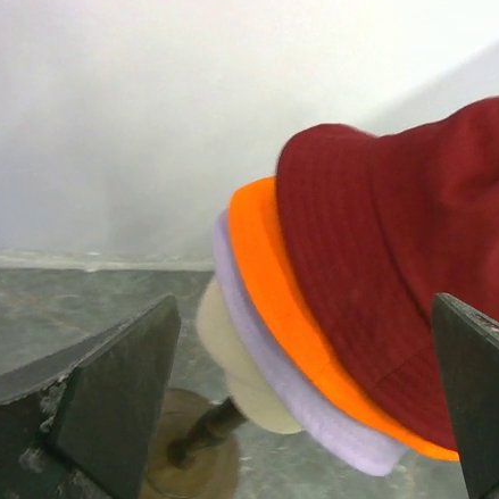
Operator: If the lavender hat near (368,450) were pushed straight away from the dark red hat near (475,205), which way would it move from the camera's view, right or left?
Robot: left
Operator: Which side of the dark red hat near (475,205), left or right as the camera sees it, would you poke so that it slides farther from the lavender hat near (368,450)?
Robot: left
